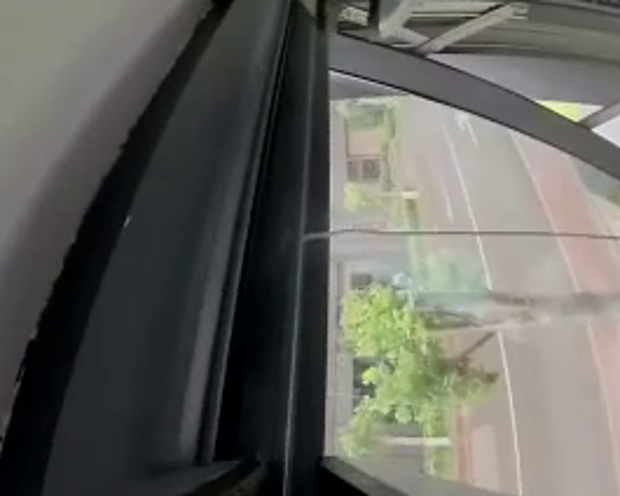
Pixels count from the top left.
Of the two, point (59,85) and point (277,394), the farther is point (59,85).
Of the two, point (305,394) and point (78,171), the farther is point (78,171).
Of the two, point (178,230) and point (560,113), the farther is point (560,113).
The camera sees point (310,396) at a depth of 110 millimeters.
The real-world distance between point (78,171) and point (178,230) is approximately 85 millimeters.
